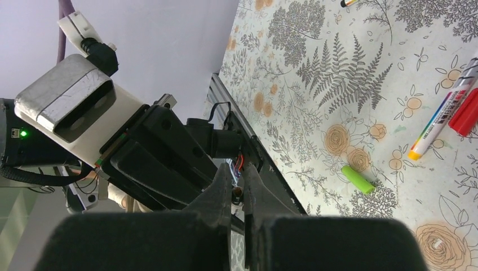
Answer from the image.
Q1. If a laser dot intended for the lime green cap at column 357, row 180 fell on the red cap at column 463, row 121, would the dot be off to the left or right of where it should be?
A. left
B. right
A1. B

Q2. If you scanned the image starting at its right edge, which would you reach last, the red cap at column 463, row 121 or the lime green cap at column 357, row 180?
A. the red cap
B. the lime green cap
A2. B

Q3. Would the red cap at column 463, row 121 have a bigger row number than the lime green cap at column 357, row 180 in an image array where row 0 is the top?
A. yes
B. no
A3. B

